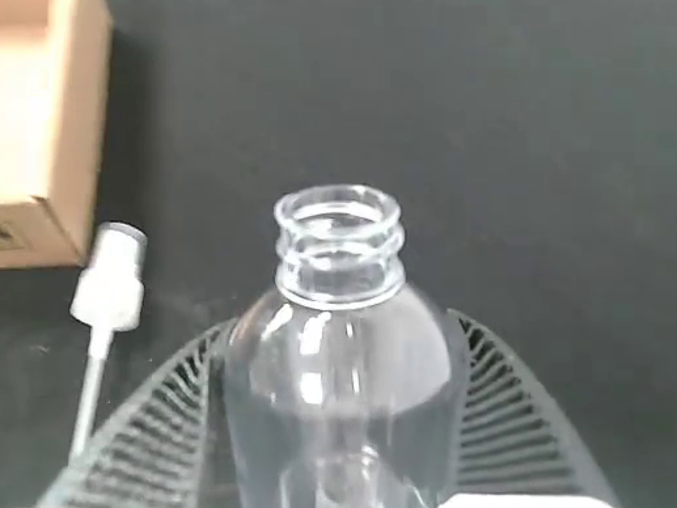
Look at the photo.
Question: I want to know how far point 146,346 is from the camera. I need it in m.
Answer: approximately 0.245 meters

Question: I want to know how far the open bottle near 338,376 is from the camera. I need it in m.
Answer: approximately 0.096 meters

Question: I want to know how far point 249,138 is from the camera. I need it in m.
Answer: approximately 0.296 meters

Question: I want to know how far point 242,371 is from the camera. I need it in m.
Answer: approximately 0.102 meters

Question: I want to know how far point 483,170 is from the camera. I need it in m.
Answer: approximately 0.292 meters

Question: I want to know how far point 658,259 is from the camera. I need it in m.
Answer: approximately 0.274 meters

